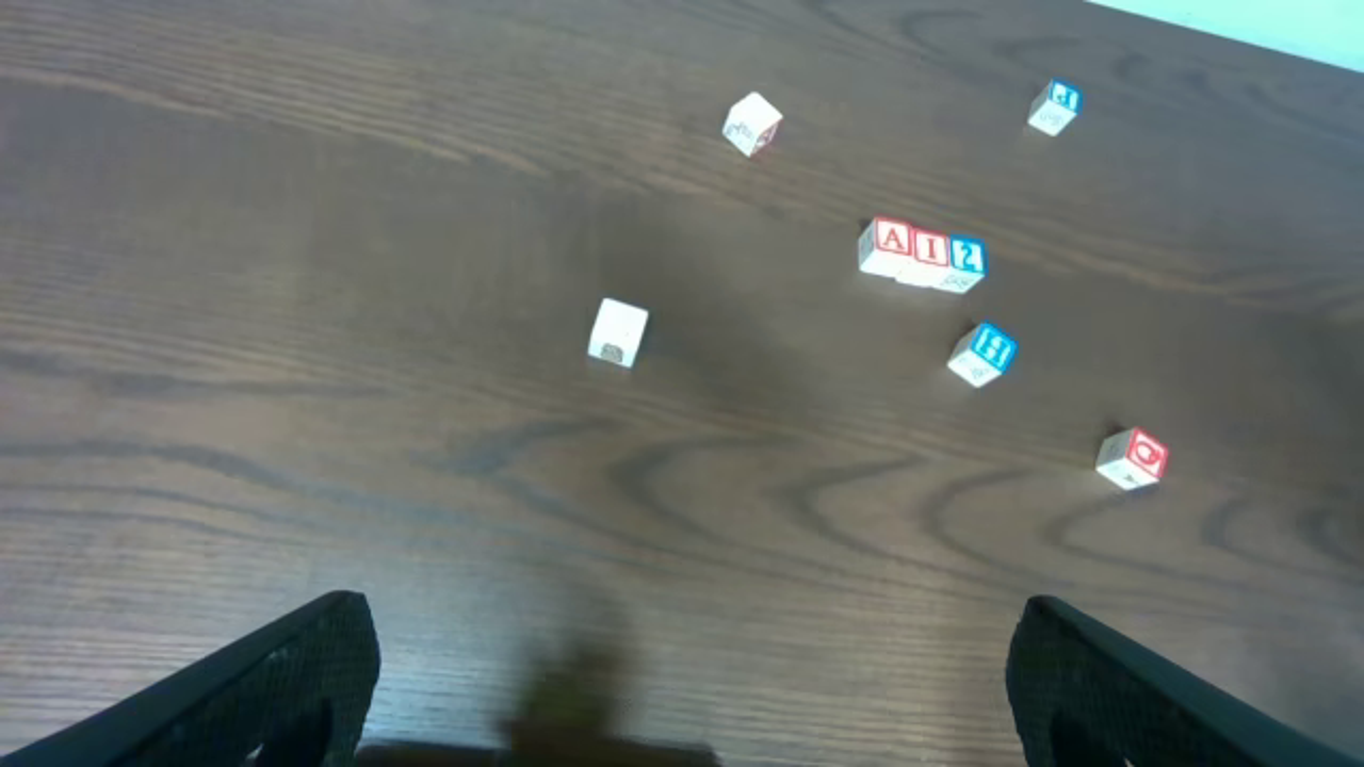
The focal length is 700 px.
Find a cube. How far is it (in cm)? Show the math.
Position in the image: (751, 124)
Edge pixels: (733, 142), (770, 105)
Apparent size = √((770 - 733)² + (142 - 105)²) = 52 px
True size ≈ 4.0 cm
Depth = focal length × true size / apparent size = 700 × 4.0 / 52 = 53.8 cm
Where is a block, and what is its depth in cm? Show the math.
Position in the image: (1134, 457)
Edge pixels: (1117, 482), (1147, 436)
Apparent size = √((1147 - 1117)² + (482 - 436)²) = 55 px
True size ≈ 3.9 cm
Depth = focal length × true size / apparent size = 700 × 3.9 / 55 = 49.6 cm
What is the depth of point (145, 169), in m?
0.448
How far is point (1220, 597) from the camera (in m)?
0.497
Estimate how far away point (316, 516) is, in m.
0.396
